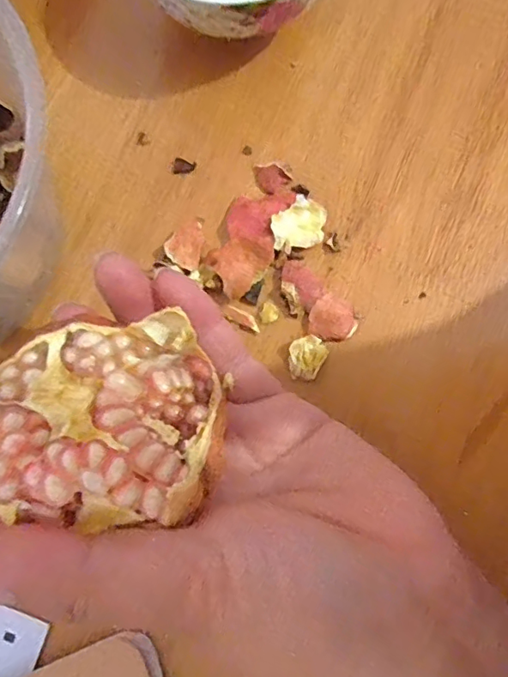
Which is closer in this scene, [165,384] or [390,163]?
[165,384]

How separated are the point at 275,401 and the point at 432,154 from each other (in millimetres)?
141

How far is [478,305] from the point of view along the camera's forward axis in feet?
0.715

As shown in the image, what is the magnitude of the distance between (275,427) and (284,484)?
0.019 metres

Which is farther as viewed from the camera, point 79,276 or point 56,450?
point 79,276

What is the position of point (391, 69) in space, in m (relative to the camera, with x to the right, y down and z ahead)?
(0.065, -0.127, 0.238)

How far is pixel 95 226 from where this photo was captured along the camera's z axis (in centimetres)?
22.6

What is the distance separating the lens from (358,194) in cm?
22.9

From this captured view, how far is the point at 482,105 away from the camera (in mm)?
232

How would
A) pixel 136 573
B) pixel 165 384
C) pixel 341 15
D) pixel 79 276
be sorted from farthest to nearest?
pixel 341 15 → pixel 79 276 → pixel 165 384 → pixel 136 573

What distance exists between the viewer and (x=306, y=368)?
211mm

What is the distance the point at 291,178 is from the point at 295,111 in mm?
35

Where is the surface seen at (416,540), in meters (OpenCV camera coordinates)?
(0.044, 0.054, 0.140)

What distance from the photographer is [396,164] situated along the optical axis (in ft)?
0.761

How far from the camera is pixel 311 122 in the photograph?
0.772 feet

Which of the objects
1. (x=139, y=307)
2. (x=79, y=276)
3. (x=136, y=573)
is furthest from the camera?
(x=79, y=276)

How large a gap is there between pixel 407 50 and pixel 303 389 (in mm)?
170

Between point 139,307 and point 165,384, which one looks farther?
point 139,307

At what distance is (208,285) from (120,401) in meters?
0.097

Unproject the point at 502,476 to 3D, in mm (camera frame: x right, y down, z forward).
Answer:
(99, 55, 206)

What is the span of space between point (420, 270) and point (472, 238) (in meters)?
0.028

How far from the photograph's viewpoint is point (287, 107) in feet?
0.769

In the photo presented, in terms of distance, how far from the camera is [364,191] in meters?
0.230
